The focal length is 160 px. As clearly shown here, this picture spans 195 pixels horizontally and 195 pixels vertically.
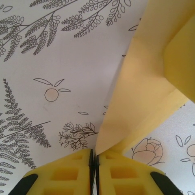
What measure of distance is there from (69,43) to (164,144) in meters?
0.08

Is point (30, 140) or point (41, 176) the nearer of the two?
point (41, 176)

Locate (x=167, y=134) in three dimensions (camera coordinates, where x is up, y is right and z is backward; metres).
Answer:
(-0.021, 0.039, -0.090)

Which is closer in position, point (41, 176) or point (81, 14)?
point (41, 176)

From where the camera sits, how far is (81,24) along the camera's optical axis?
85mm

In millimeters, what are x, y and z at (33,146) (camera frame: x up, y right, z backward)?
(-31, -40, -98)

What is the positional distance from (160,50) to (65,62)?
5.0 cm

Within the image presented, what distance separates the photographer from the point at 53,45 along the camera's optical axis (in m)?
0.09

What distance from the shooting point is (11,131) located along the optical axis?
0.10m

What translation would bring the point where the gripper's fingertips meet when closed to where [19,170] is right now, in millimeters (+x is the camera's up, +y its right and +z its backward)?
(-13, -49, -8)

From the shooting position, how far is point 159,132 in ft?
0.30

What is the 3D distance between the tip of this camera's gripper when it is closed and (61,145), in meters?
0.02

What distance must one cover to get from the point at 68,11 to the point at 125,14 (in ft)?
0.10

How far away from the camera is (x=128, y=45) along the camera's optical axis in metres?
0.09

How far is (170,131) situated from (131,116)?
2.4cm

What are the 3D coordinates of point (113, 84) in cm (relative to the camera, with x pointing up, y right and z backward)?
(0.7, 0.9, -8.8)

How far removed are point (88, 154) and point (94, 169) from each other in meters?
0.01

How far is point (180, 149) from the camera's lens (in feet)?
0.30

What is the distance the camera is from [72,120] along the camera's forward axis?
0.306ft

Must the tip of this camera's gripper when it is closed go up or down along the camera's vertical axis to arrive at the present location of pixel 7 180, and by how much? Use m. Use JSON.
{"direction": "down", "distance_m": 0.022}

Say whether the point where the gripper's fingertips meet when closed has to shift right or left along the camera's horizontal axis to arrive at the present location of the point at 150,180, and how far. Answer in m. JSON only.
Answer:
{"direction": "right", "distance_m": 0.021}

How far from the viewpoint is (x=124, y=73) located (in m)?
0.09

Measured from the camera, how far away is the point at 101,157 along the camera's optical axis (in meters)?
0.08
